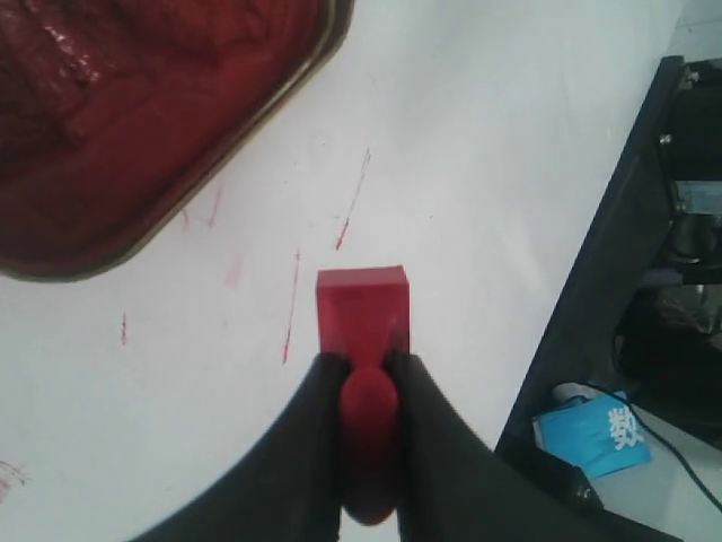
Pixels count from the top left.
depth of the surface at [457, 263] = 10.3 in
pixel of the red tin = [137, 113]
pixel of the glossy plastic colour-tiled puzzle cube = no glossy plastic colour-tiled puzzle cube visible
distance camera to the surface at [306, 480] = 2.9 in
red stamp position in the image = [361, 311]
